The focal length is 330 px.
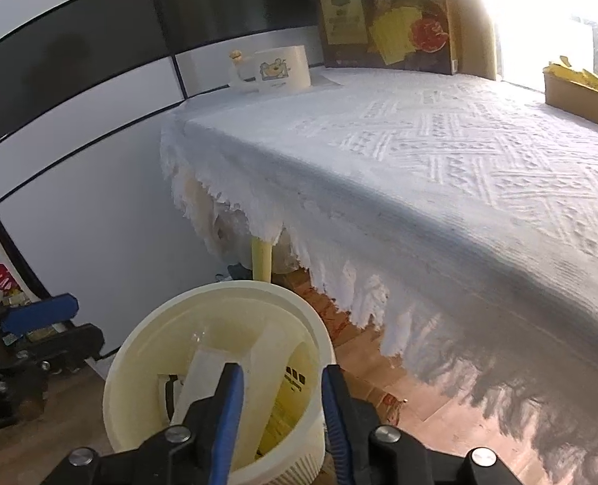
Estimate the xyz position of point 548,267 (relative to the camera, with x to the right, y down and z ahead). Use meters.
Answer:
(0.115, 0.007, 0.117)

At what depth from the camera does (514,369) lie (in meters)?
0.132

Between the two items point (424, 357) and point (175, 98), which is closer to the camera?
point (424, 357)

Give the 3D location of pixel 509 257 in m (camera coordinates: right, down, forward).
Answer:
(0.097, 0.004, 0.128)

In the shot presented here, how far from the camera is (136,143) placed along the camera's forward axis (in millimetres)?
688

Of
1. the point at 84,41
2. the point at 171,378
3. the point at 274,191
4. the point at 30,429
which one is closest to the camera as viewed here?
the point at 274,191

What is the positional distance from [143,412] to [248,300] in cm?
17.4

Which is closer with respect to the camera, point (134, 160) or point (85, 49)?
point (85, 49)

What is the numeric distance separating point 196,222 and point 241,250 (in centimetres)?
13.2

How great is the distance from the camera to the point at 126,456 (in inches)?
2.50

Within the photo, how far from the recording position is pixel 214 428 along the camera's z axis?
0.076 meters

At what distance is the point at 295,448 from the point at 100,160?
2.430 ft

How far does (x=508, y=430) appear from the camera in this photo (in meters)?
0.146

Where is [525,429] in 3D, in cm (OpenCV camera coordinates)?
(13.6, 10.2, 13.3)

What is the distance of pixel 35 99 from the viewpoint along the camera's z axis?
1.646 feet

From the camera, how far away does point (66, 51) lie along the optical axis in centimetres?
49.4

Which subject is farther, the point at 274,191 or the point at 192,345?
the point at 192,345

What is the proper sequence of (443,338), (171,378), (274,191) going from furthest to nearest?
(171,378) → (274,191) → (443,338)

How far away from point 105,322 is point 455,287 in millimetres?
965

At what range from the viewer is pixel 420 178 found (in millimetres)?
199

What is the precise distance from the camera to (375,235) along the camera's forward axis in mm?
200

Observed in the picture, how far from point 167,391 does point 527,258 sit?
0.366m

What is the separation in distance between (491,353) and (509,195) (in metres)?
0.096
